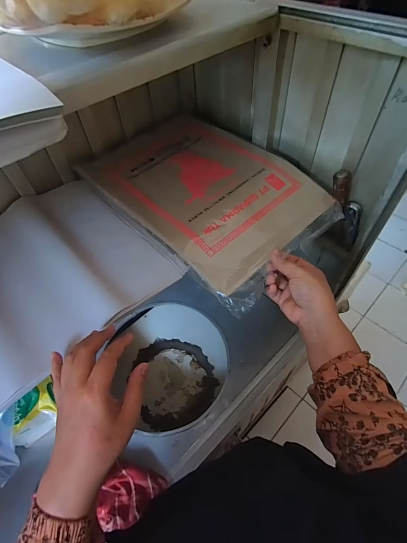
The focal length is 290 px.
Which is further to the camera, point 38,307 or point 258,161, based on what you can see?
point 258,161

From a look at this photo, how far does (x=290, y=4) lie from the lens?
39.6 centimetres

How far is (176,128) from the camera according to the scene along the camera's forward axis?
0.629m

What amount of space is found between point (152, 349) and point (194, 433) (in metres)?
0.344

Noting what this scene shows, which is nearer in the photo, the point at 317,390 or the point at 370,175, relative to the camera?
the point at 317,390

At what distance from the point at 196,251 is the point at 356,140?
30.9 centimetres

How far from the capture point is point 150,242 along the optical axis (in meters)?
0.465

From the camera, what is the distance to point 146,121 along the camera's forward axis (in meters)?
0.621

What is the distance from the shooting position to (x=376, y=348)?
1.560 metres

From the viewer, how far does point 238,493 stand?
38.3 centimetres

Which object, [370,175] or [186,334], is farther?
[186,334]

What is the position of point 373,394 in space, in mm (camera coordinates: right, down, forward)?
(193, 140, 328)

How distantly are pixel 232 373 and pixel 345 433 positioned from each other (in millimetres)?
429

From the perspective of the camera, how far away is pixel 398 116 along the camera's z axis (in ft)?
1.309

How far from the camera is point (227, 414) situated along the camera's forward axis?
0.696 m

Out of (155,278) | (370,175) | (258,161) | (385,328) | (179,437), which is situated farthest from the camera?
(385,328)

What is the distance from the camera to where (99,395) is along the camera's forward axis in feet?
0.886

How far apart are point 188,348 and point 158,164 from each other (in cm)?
61.7

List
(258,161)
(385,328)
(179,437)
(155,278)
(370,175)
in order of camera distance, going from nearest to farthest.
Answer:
(155,278) < (370,175) < (258,161) < (179,437) < (385,328)

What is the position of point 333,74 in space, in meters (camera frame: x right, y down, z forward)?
(0.192, -0.289, 0.424)

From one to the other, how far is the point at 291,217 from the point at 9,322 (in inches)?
17.51

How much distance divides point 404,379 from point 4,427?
1696mm

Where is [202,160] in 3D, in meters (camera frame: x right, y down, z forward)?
(-0.001, -0.211, 0.550)
